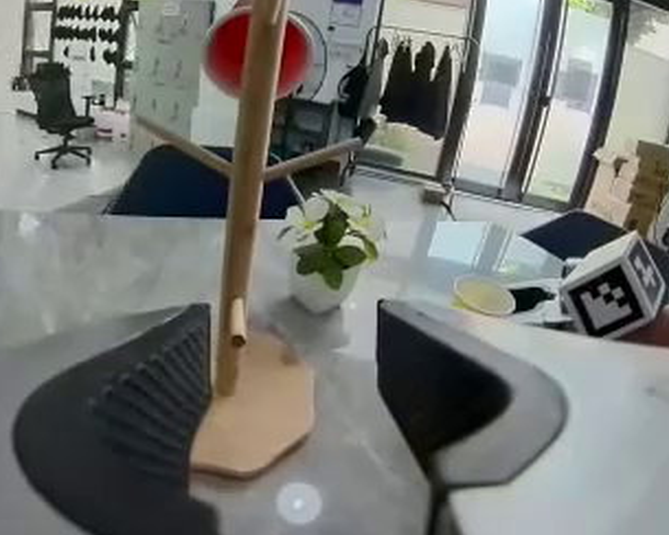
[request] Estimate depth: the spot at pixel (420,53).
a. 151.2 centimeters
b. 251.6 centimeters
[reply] b.
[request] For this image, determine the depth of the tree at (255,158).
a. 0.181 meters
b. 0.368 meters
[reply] a.
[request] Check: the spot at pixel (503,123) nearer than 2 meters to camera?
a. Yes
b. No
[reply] b.
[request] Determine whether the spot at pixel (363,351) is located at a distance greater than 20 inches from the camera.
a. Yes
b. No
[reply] b.
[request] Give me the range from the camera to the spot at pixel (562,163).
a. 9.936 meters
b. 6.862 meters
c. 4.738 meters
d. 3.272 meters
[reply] d.
